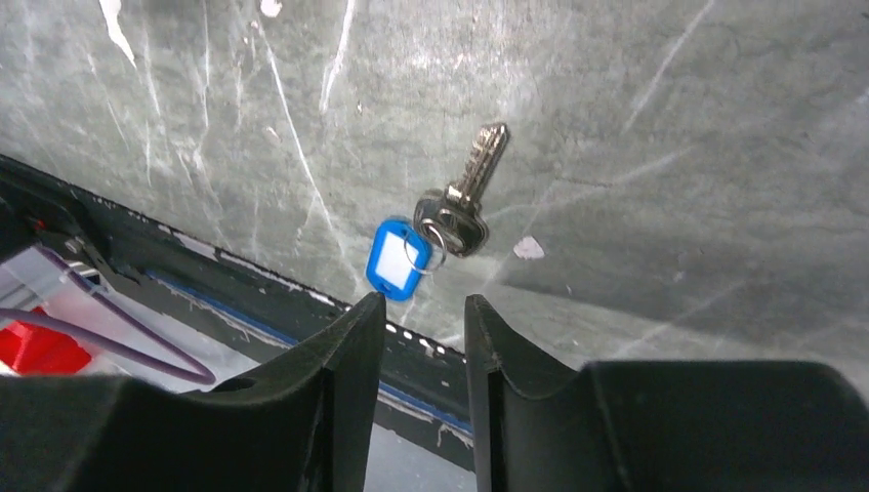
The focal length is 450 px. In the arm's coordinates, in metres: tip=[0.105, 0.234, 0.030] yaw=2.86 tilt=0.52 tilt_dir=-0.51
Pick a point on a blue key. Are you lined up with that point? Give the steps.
Blue key: pixel (390, 274)
Where the gripper would land: (455, 260)
Error right in the picture ≈ -0.027 m
Error up in the picture ≈ -0.018 m
Picture right, in the arm's axes = (cos(yaw), sin(yaw)) = (cos(2.86), sin(2.86)) = (-0.961, 0.278)
Picture up, in the arm's axes = (-sin(yaw), cos(yaw)) = (-0.278, -0.961)
Move = error right · picture right + error up · picture up = -0.027 · (-0.961, 0.278) + (-0.018) · (-0.278, -0.961) = (0.031, 0.010) m
Goal = tip + move = (0.105, 0.234) + (0.031, 0.010) = (0.136, 0.244) m
Length of the move = √(0.031² + 0.010²) = 0.033 m
Lined up (within 0.02 m)? 0.033 ≥ 0.02, so no
